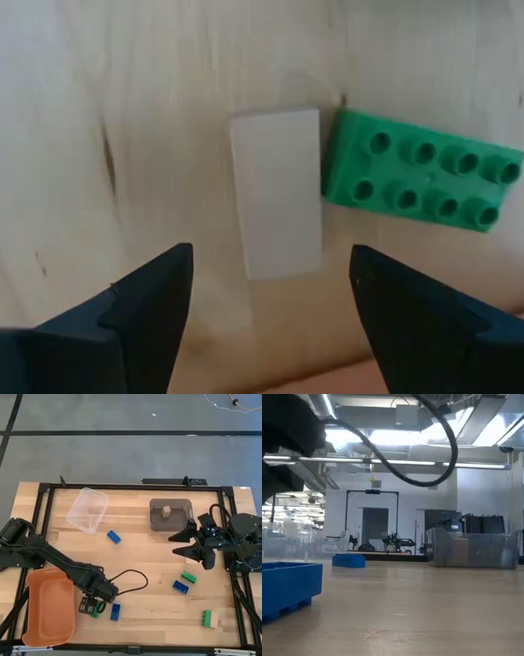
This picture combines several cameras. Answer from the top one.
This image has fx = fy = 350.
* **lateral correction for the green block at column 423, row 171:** Right.
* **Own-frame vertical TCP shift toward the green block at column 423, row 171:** Up.
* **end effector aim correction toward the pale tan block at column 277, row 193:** Right: 0.7 centimeters, up: 0.2 centimeters.
